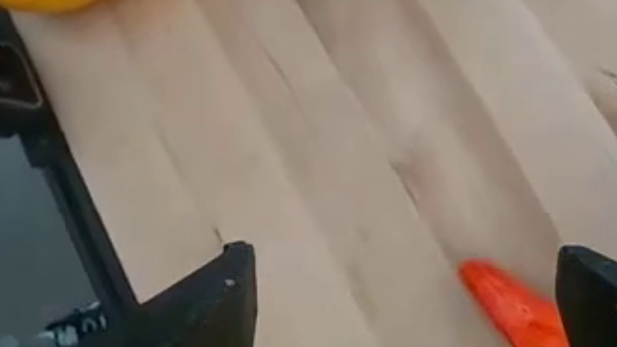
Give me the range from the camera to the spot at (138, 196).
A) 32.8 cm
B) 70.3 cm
A
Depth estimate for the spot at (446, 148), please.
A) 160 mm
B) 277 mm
B
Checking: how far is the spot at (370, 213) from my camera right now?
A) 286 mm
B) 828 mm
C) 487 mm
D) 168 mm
A
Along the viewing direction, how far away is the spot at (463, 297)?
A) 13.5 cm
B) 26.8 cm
B
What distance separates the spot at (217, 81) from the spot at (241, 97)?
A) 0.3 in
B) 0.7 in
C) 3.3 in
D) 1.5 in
B
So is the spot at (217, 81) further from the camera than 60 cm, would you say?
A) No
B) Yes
A
